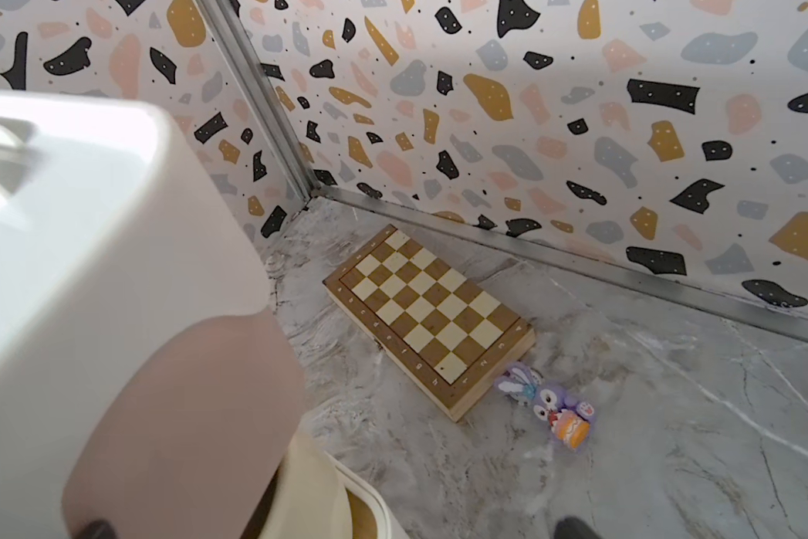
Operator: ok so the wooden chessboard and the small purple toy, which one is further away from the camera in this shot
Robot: The wooden chessboard, by depth.
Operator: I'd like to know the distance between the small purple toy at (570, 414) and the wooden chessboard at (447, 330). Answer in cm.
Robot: I get 14.7 centimetres.
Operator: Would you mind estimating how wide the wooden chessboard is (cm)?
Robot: 12.0 centimetres
